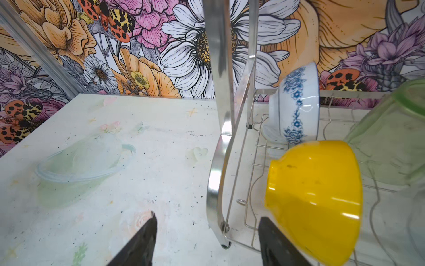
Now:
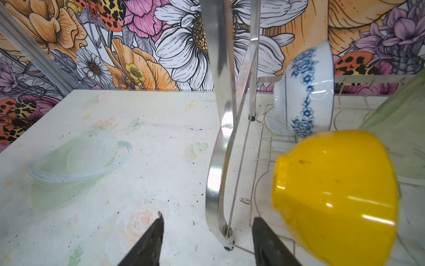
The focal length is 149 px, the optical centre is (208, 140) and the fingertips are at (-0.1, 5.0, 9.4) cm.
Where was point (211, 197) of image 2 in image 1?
[212, 193]
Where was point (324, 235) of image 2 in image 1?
[307, 228]
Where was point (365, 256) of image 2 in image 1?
[338, 245]
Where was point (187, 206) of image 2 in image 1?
[187, 207]
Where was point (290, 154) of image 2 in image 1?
[282, 159]
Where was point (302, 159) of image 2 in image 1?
[290, 164]
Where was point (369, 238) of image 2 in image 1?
[341, 230]
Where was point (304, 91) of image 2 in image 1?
[294, 105]
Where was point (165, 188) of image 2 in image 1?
[167, 189]
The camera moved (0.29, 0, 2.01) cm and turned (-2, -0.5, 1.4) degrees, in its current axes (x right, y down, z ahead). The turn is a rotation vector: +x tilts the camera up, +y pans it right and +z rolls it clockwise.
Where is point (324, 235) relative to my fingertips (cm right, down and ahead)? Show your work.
Match in image 1: (307, 228)
Lens distortion: small
With the camera's turn undone = (307, 228) rotated by (2, 0.5, -1.4) degrees = (309, 219)
Disparity in y = 219 - 235 = -16 px
Pixels from centre = 219 - 140 = 79 px
Depth = (focal length * move down - pixels from centre * move ahead) / disparity = (149 * 0 - 79 * 2.01) / (-16) = (0 - 158.79) / (-16) = -158.79 / (-16) = 9.9 cm
Right of the camera ≈ 7.8 cm
Down from the camera ≈ 5.9 cm
Offset = (right, down, depth) - fingertips = (7.8, 5.9, 9.9) - (-0.1, 5.0, 9.4) = (7.9, 0.9, 0.5) cm
Between the fingers? no
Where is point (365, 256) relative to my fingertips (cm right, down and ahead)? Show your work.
Match in image 1: (338, 245)
Lens distortion: small
With the camera's turn undone = (338, 245) rotated by (2, 0.5, -1.4) degrees = (340, 235)
Disparity in x = 340 - 365 = -25 px
Pixels from centre = 340 - 208 = 132 px
Depth = (focal length * move right - pixels from centre * move ahead) / disparity = (149 * 0.29 - 132 * 2.01) / (-25) = (43.21 - 265.32) / (-25) = -222.11 / (-25) = 8.9 cm
Right of the camera ≈ 9.4 cm
Down from the camera ≈ 6.4 cm
Offset = (right, down, depth) - fingertips = (9.4, 6.4, 8.9) - (-0.1, 5.0, 9.4) = (9.5, 1.4, -0.5) cm
Between the fingers? no
